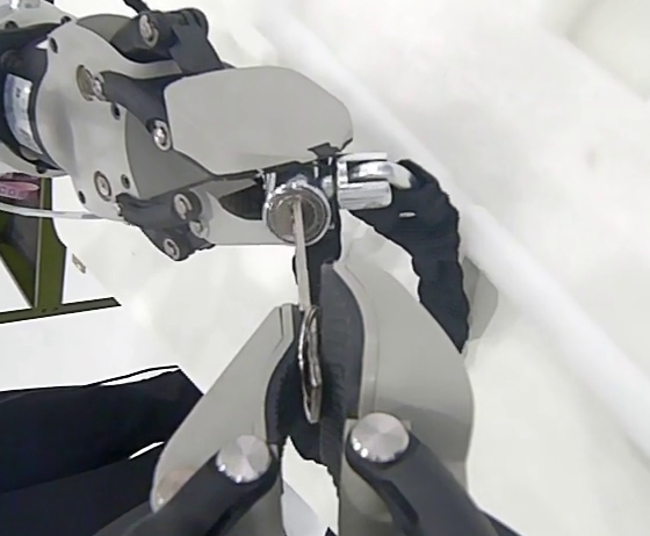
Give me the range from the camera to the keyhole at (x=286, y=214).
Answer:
0.161 m
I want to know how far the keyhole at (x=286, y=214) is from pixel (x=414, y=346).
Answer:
0.072 m
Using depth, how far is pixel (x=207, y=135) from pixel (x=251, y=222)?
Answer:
0.035 m
